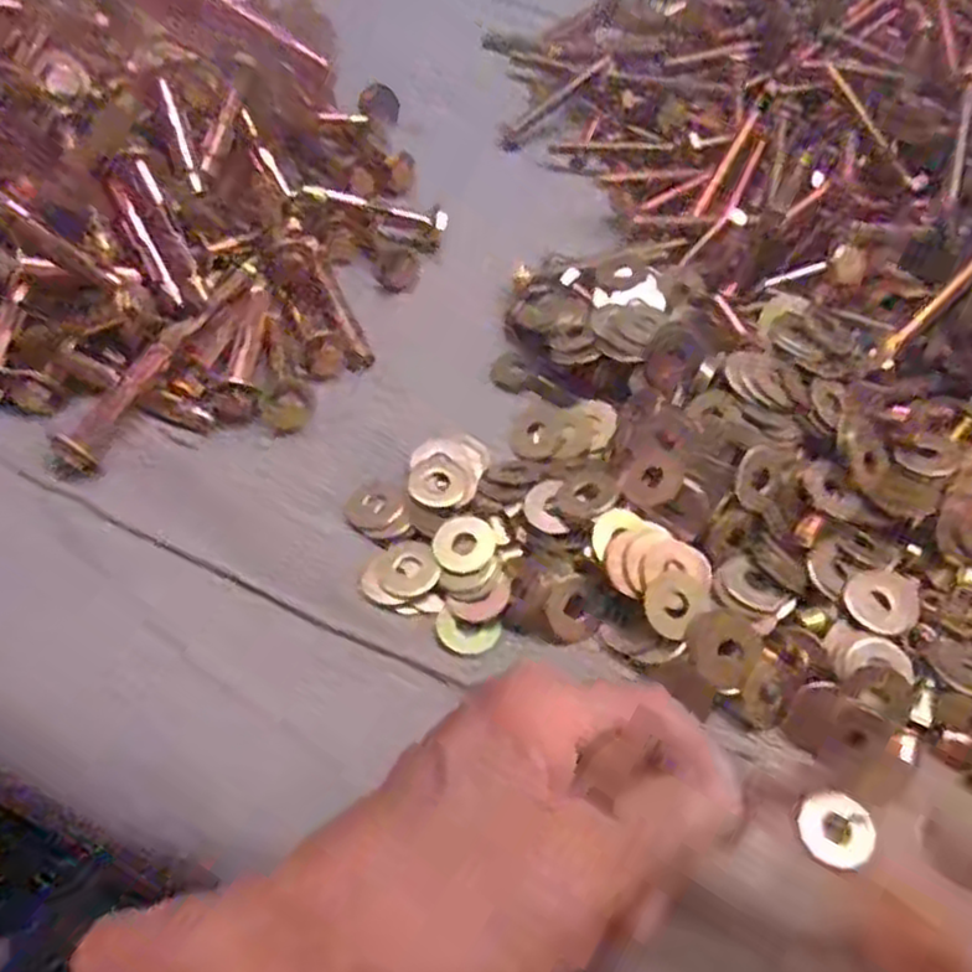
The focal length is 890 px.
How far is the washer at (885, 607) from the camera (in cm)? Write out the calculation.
Endpoints: (841, 603), (920, 603)
Real size ~ 2.5 cm
Apparent size = 920 - 841 = 79 px
Distance from the camera = focal length * real size / apparent size = 890 * 2.5 / 79 = 28.2 cm
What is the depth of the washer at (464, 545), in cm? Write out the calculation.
Endpoints: (431, 544), (497, 544)
Real size ~ 2.2 cm
Apparent size = 497 - 431 = 66 px
Distance from the camera = focal length * real size / apparent size = 890 * 2.2 / 66 = 29.7 cm
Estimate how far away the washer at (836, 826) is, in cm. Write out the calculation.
Endpoints: (797, 831), (876, 831)
Real size ~ 2.3 cm
Apparent size = 876 - 797 = 79 px
Distance from the camera = focal length * real size / apparent size = 890 * 2.3 / 79 = 25.9 cm
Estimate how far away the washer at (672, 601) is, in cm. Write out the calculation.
Endpoints: (698, 580), (655, 633)
Real size ~ 2.1 cm
Apparent size = sqrt((698 - 655)**2 + (633 - 580)**2) = 68 px
Distance from the camera = focal length * real size / apparent size = 890 * 2.1 / 68 = 27.5 cm
